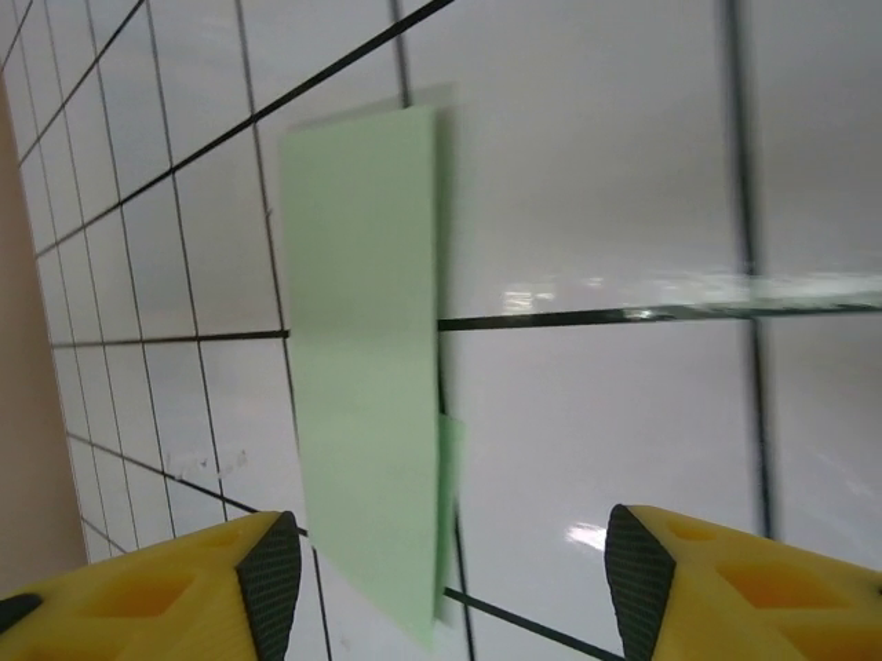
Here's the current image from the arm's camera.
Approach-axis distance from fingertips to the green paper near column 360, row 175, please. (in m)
0.141 meters
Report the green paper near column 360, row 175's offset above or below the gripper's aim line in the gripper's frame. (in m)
up 0.035 meters
